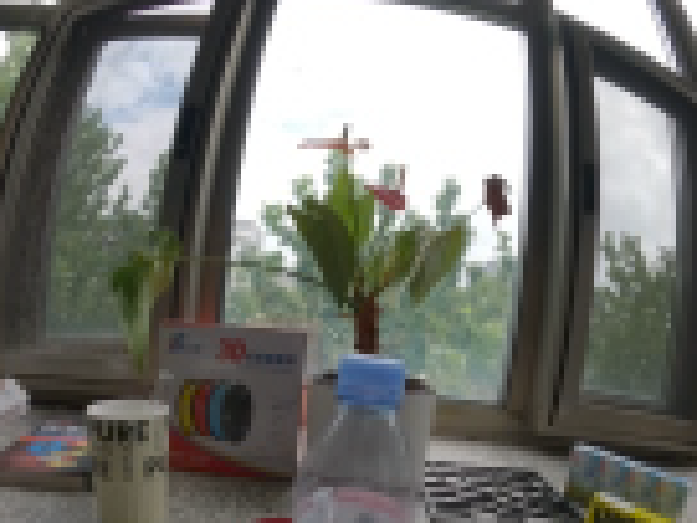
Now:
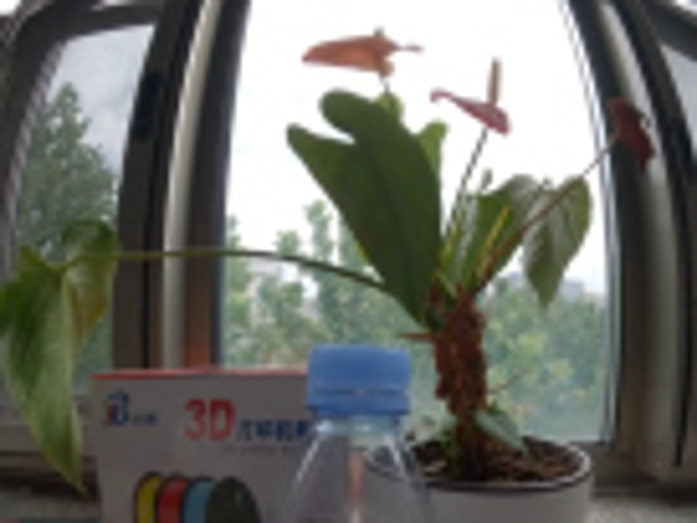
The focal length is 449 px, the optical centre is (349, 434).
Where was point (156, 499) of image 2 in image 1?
[193, 395]
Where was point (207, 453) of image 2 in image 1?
[227, 369]
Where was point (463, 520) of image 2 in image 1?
hidden
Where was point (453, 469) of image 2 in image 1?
hidden
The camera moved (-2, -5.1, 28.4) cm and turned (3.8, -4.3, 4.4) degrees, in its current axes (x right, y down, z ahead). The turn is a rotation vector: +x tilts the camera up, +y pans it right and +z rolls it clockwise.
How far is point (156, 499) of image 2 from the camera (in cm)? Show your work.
Same point in image 1: (193, 395)
Lens distortion: too large to triangulate
Estimated depth: about 32.3 cm
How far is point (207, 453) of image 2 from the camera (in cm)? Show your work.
Same point in image 1: (227, 369)
Lens distortion: small
With the camera's turn undone = (227, 369) rotated by (-3.8, 4.3, -4.4) degrees = (260, 408)
Shift in x = 260 - 207 = 53 px
Pixels from centre = 260 - 349 = -89 px
Depth = (focal length * move right - pixels from centre * move ahead) / shift = (449 * (-2) - (-89) * 28.4) / 53 = (-898 - (-2527.6)) / 53 = 1629.6 / 53 = 30.7 cm
